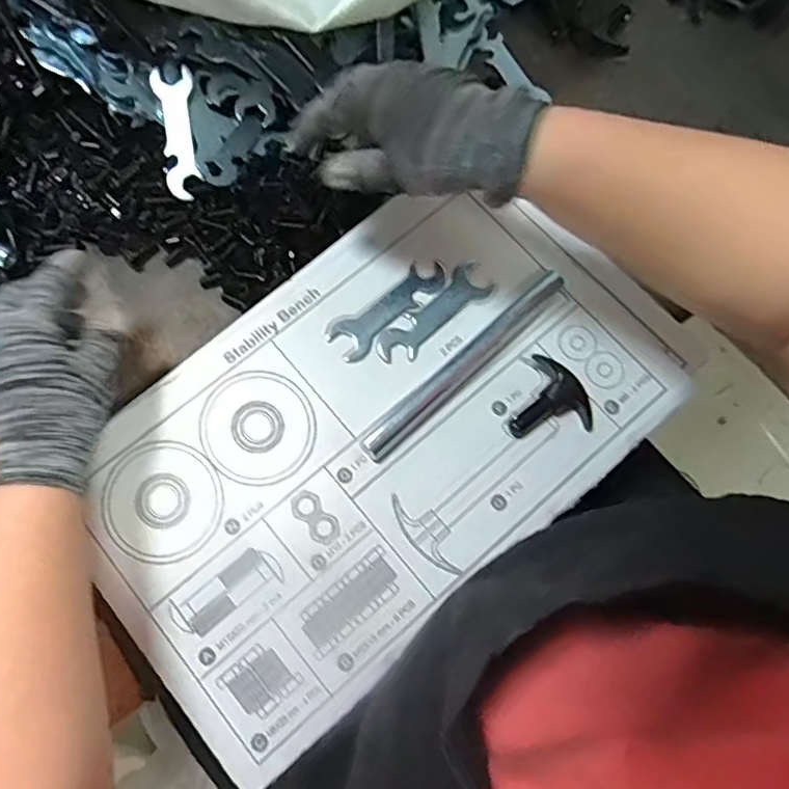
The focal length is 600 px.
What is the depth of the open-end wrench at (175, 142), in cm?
43.7
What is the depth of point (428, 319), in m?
0.401
